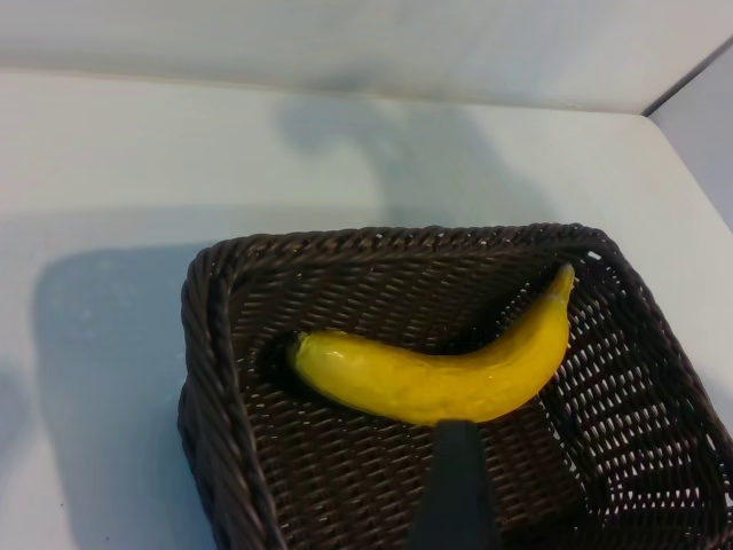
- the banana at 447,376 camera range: 11in
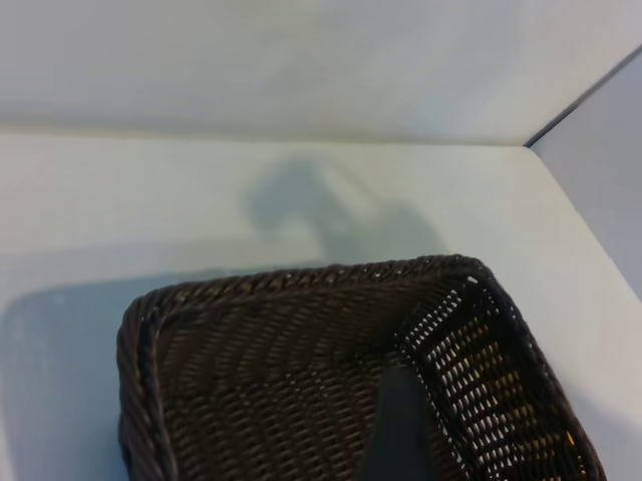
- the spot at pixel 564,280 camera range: 23in
